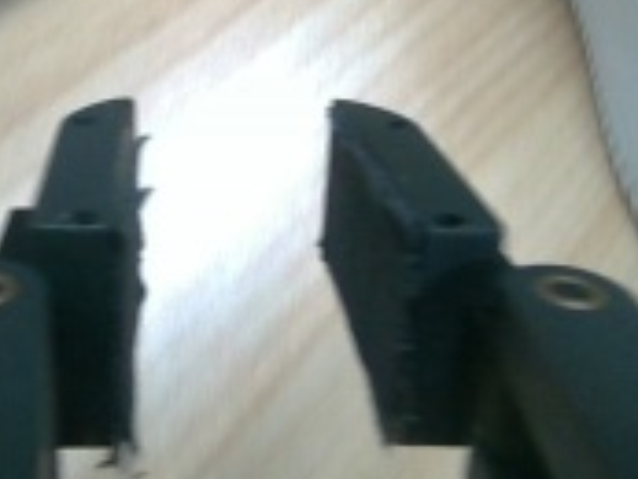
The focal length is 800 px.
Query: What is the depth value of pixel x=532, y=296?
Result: The camera is 8.0 centimetres from pixel x=532, y=296.
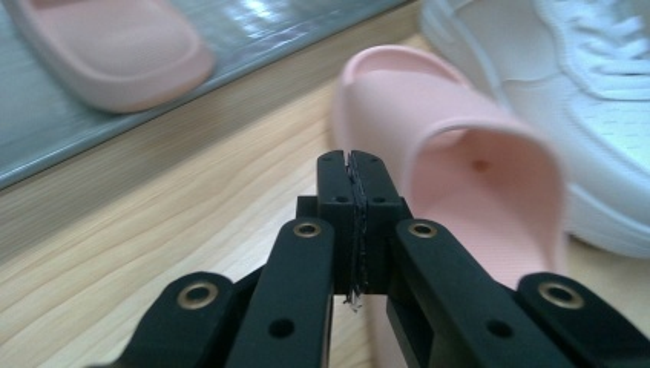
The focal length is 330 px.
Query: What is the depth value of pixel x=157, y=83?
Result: The camera is 20.1 centimetres from pixel x=157, y=83.
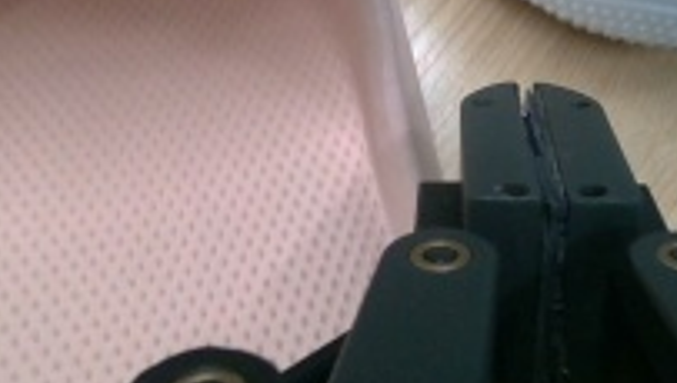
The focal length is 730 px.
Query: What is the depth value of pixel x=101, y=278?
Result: The camera is 12.9 centimetres from pixel x=101, y=278.
